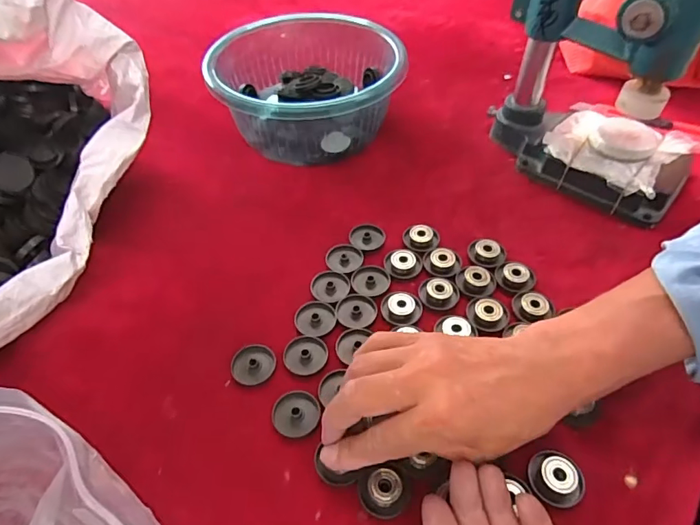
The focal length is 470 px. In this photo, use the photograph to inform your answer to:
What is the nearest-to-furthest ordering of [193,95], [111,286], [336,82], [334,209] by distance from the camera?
[111,286], [334,209], [336,82], [193,95]

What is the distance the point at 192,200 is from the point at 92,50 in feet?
0.539

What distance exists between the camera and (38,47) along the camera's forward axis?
1.434ft

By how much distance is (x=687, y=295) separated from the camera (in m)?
0.288

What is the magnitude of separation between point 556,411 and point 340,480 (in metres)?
0.141

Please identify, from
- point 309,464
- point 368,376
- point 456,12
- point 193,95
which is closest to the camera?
point 368,376

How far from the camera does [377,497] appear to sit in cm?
28.8

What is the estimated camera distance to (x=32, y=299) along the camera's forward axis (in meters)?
0.368

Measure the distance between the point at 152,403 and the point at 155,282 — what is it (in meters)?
0.118

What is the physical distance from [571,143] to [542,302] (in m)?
0.197

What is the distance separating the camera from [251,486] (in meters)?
0.305

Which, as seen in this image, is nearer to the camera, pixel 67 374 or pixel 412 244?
pixel 67 374

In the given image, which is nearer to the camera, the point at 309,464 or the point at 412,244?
the point at 309,464

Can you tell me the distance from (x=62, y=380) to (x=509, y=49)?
2.324 ft

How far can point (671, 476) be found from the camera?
302 mm

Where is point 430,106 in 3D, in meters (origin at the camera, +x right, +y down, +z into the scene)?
(0.103, -0.201, 0.602)

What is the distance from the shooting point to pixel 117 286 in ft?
1.359

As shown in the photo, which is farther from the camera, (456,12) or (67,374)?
(456,12)

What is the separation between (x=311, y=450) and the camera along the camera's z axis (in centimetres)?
31.7

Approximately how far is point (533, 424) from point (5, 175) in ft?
1.557

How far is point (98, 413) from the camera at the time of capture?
337 mm

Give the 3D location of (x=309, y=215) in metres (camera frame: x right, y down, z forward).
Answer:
(-0.041, -0.047, 0.465)

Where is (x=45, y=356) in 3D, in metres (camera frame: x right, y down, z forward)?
(-0.238, 0.073, 0.365)
